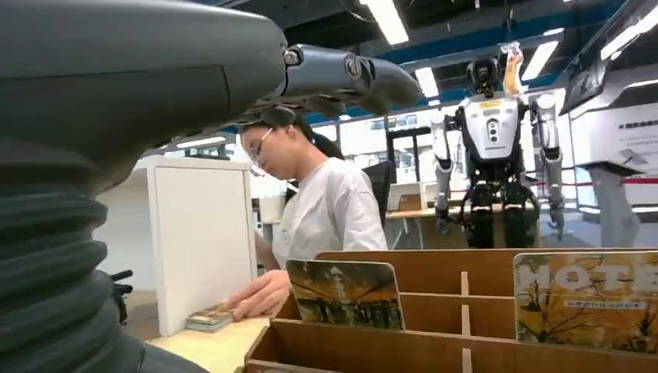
**i need the depth for the spot at (424, 350)**
13 cm

**Please tell me the depth of the box at (434, 341) as seen from the camera.**
13 cm

**how far away is the spot at (306, 347) from the camera in this shot**
16 cm

**what is distance of the spot at (336, 348) to the camera**
15 cm

**Tell me how far it is between the box at (434, 341) and the spot at (328, 287).**
5 cm

**What distance separates the spot at (330, 341) from the camera?**
15 cm

**How much distance lies between the spot at (306, 347) and the spot at (453, 327), point to point?**
7 cm

**What's the camera depth reading for the spot at (328, 287)?**
15 cm

